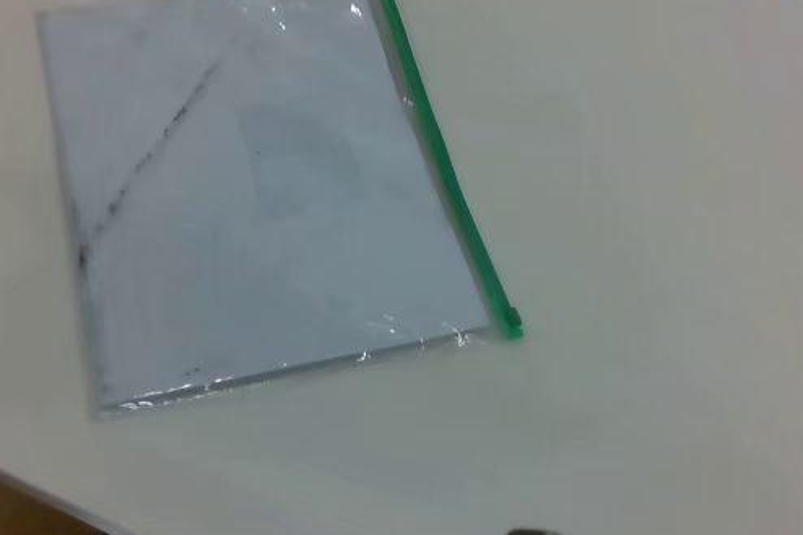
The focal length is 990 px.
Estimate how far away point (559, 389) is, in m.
0.539
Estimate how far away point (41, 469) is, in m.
0.503
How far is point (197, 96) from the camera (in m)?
0.642
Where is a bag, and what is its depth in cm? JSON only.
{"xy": [251, 174], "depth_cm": 60.9}
